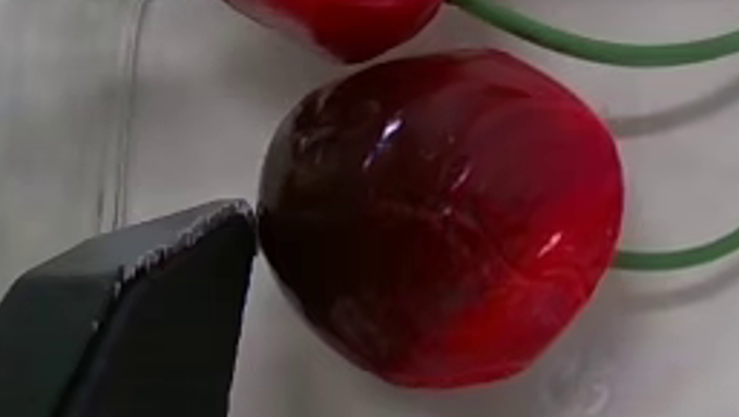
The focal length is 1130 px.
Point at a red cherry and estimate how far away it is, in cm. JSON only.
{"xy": [438, 196], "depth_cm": 9.3}
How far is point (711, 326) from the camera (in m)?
0.117
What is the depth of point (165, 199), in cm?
11.6
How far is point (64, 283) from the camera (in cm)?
7.5
